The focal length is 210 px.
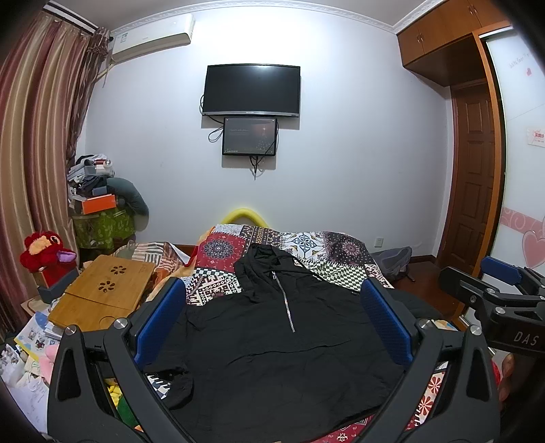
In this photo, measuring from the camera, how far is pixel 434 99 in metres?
1.397

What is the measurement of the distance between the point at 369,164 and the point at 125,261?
1779 millimetres

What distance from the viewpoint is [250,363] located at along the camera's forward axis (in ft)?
1.012

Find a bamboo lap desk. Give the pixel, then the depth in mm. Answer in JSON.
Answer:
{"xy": [102, 293], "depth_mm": 512}

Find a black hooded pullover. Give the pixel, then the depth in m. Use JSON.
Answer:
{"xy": [273, 344], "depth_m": 0.364}

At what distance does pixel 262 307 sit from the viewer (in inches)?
18.81

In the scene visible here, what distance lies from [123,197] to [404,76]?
8.674 feet

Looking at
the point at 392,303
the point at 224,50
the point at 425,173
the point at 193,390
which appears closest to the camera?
the point at 392,303

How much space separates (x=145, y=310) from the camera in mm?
76

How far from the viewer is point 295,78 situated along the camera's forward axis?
1291 mm

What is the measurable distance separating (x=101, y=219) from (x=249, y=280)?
1.221 m

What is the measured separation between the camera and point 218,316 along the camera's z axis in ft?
1.399

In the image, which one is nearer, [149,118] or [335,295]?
[335,295]

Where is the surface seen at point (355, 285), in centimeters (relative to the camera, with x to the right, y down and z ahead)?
(28.1, 22.4, 65.4)

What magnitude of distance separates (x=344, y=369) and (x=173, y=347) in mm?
320

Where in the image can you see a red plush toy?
(44, 252)

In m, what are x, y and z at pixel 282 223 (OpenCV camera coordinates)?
(0.065, 0.023, 1.643)

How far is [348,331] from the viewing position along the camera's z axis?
0.408m

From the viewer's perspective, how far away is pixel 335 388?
9.89 inches

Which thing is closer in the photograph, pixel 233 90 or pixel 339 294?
pixel 339 294

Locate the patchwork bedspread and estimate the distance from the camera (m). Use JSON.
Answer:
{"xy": [327, 252], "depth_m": 0.809}
